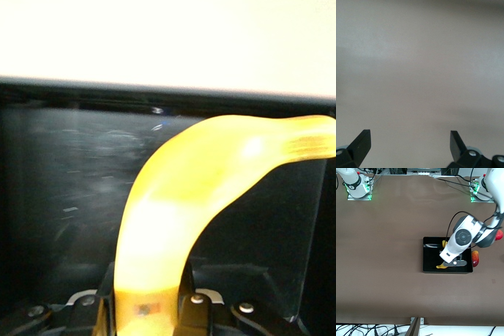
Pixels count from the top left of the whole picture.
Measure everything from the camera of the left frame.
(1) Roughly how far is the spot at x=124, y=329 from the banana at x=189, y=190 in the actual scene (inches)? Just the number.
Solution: 2.8
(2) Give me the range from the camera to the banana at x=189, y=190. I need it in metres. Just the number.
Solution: 0.109
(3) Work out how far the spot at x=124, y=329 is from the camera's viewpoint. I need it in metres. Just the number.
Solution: 0.124
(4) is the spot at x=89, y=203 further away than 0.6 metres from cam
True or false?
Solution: false
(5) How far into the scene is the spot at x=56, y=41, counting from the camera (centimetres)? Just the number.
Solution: 24.9
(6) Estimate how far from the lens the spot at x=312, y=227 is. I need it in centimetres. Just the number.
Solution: 28.4
